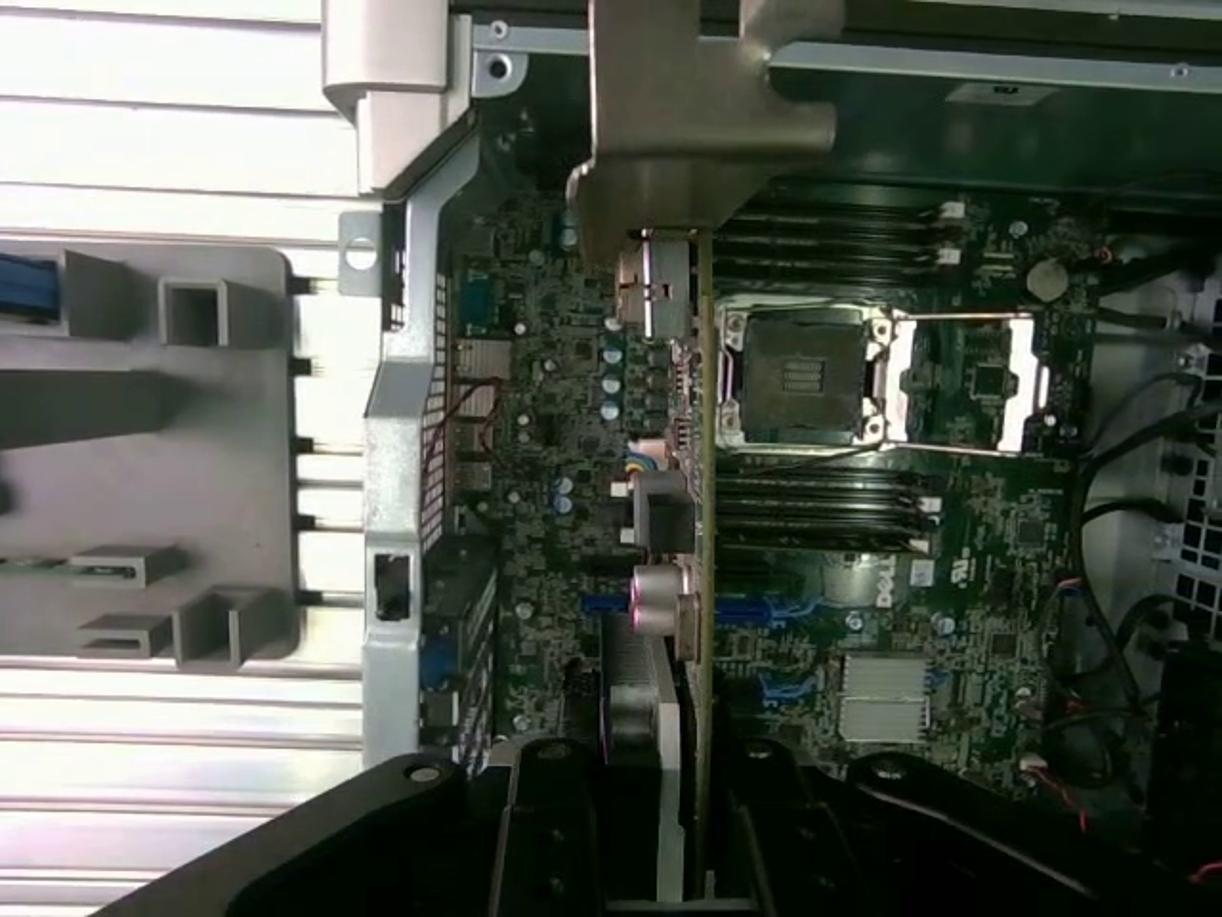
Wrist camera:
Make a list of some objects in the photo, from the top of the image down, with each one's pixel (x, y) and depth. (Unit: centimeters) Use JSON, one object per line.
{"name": "blue plastic part", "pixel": [476, 300], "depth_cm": 34.7}
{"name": "blue plastic part", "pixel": [732, 610], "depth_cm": 37.2}
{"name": "green motherboard", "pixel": [934, 648], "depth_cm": 37.7}
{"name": "blue plastic part", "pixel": [438, 654], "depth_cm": 25.4}
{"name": "blue plastic part", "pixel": [774, 692], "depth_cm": 36.9}

